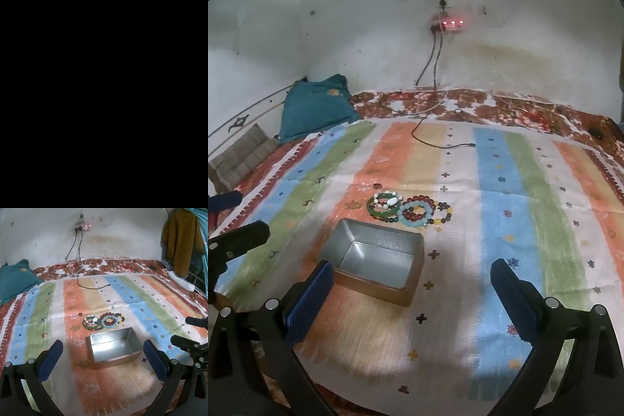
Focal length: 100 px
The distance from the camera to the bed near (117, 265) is 957 millimetres.
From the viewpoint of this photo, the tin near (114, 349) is 316 millimetres away.
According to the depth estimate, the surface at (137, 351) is 280 millimetres from the camera.
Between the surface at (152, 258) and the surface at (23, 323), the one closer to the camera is the surface at (23, 323).
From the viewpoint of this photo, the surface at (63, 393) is 185 millimetres away.
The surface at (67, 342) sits 319 millimetres from the camera.
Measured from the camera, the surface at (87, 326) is 391 millimetres away.
